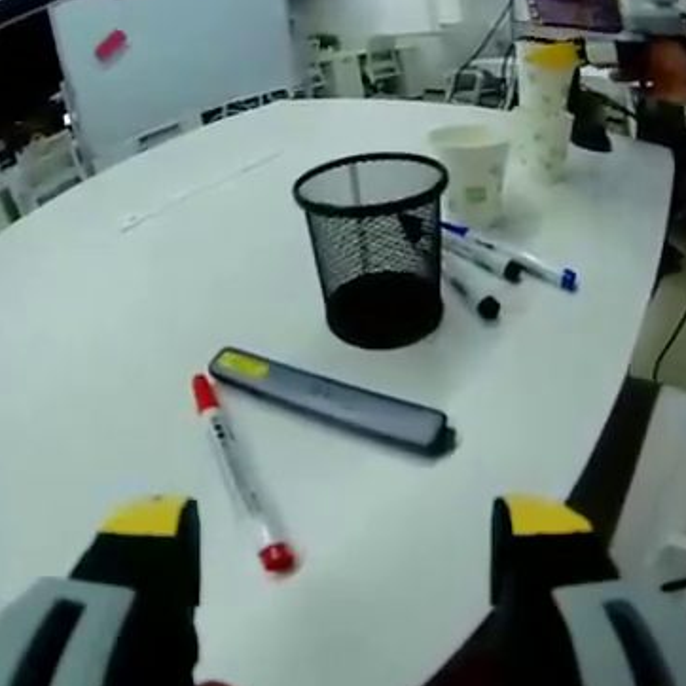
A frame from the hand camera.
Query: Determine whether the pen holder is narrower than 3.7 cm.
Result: no
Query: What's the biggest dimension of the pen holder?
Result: roughly 12.7 cm
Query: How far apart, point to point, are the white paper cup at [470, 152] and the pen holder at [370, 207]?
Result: roughly 16.4 cm
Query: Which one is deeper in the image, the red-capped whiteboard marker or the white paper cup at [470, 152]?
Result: the white paper cup
